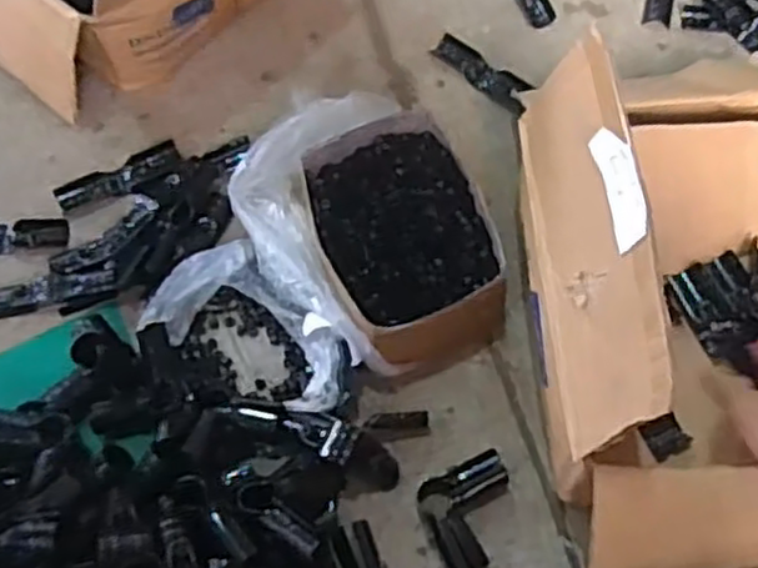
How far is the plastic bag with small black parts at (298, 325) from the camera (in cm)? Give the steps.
Opposite edges: (150, 298), (346, 394)
Real size ~ 19.9 cm
Size in the image = sqrt((346 - 150)**2 + (394 - 298)**2) = 218 px
Focal length ~ 890 px
Distance from the camera = focal length * real size / size in the image = 890 * 19.9 / 218 = 81.2 cm
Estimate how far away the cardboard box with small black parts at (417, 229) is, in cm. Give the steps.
Opposite edges: (348, 134), (462, 360)
Real size ~ 23.6 cm
Size in the image = sqrt((462 - 348)**2 + (360 - 134)**2) = 253 px
Distance from the camera = focal length * real size / size in the image = 890 * 23.6 / 253 = 83.0 cm
